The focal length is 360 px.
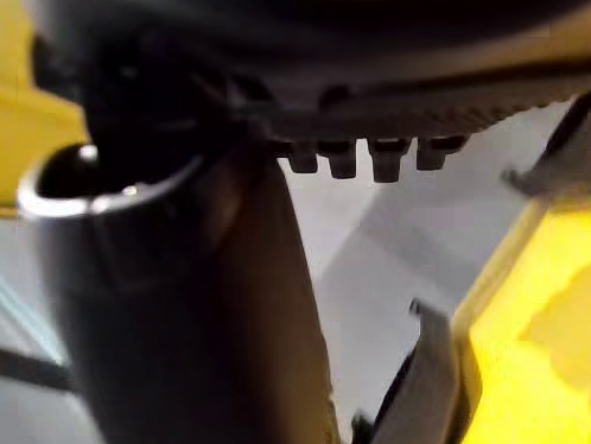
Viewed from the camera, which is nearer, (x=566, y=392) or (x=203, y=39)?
(x=203, y=39)

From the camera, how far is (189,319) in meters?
0.059

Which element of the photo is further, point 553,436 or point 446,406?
point 446,406

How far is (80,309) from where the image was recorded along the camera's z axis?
5.7 centimetres

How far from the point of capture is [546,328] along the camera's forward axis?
156 millimetres

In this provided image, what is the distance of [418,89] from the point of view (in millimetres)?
56

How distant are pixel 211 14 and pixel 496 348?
198 millimetres

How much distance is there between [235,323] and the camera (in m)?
0.064

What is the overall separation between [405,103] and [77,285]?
0.058 m

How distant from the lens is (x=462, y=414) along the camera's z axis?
17.4 cm

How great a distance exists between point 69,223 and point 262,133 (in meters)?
0.034

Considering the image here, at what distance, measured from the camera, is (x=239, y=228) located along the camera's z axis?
0.206ft

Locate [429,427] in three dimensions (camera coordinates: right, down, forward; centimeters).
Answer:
(6.8, 10.5, 18.0)

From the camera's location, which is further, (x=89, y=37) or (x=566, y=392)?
(x=566, y=392)

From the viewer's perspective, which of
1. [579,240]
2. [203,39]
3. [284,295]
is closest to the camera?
[203,39]

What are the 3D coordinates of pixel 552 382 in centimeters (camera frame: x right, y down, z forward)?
(10.4, 6.5, 13.8)

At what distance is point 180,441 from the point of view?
0.069 m

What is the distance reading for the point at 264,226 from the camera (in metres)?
0.069

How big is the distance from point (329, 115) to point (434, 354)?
18.0cm

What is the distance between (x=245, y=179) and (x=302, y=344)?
1.58 inches

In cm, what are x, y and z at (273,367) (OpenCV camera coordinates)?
(-0.4, 2.9, 7.3)

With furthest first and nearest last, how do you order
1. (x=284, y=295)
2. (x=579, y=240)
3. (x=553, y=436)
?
(x=579, y=240)
(x=553, y=436)
(x=284, y=295)
